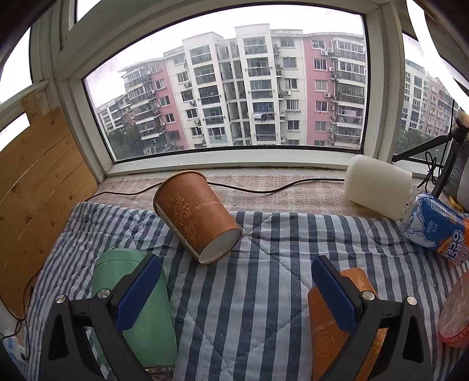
Query: Measure the width of the brown paper cup from the image. In cm, please. Leave out the unit.
Result: 5.8
Query: What would a ruler say the brown paper cup is, lengthwise? In cm, please. Leave out the unit.
Result: 10.1
Query: depth from camera for the white block
In cm, please. Leave out the unit.
Result: 18.0
Query: Estimate the distance that separates the striped quilt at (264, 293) and the brown paper cup at (195, 216). In cm, please. Leave out the unit.
Result: 9.7
Query: Tell me the distance between the camera and the brown paper cup. In cm, please. Leave out the unit.
Result: 16.7
